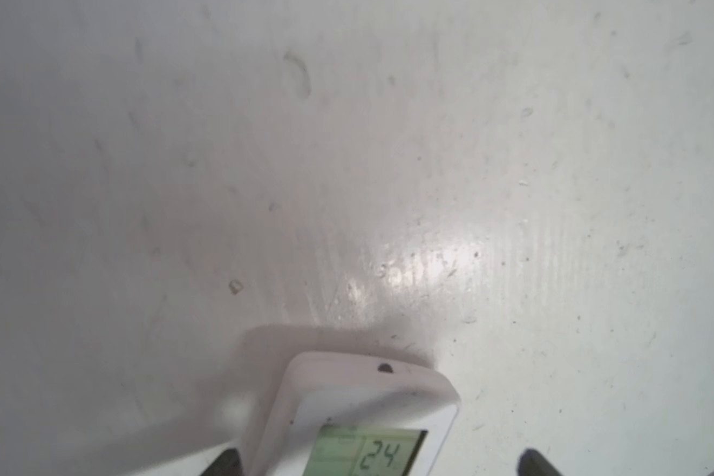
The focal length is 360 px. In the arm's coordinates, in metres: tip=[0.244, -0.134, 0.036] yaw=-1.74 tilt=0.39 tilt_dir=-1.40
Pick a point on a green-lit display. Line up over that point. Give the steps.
Green-lit display: at (359, 465)
Spot straight below the gripper: (361, 449)
Error right in the image ~ 0.000 m
Error up in the image ~ -0.005 m
Image right, in the arm's axes = (cos(yaw), sin(yaw)) = (cos(-1.74), sin(-1.74)) = (-0.168, -0.986)
Image up, in the arm's axes = (-sin(yaw), cos(yaw)) = (0.986, -0.168)
Move = error right * image right + error up * image up = 0.000 * (-0.168, -0.986) + (-0.005) * (0.986, -0.168) = (-0.005, 0.001) m
Goal = tip + move = (0.244, -0.134) + (-0.005, 0.001) = (0.239, -0.133) m
Distance to move = sqrt((-0.005)**2 + 0.001**2) = 0.005 m
Lined up before moving (within 0.02 m)? 0.005 < 0.02, so yes
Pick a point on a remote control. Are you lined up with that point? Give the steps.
Remote control: at (404, 395)
Spot straight below the gripper: (361, 449)
Error right in the image ~ 0.013 m
Error up in the image ~ 0.014 m
Image right, in the arm's axes = (cos(yaw), sin(yaw)) = (cos(-1.74), sin(-1.74)) = (-0.168, -0.986)
Image up, in the arm's axes = (-sin(yaw), cos(yaw)) = (0.986, -0.168)
Move = error right * image right + error up * image up = 0.013 * (-0.168, -0.986) + 0.014 * (0.986, -0.168) = (0.012, -0.015) m
Goal = tip + move = (0.244, -0.134) + (0.012, -0.015) = (0.256, -0.149) m
Distance to move = sqrt(0.012**2 + (-0.015)**2) = 0.019 m
Lined up (within 0.02 m)? 0.019 < 0.02, so yes
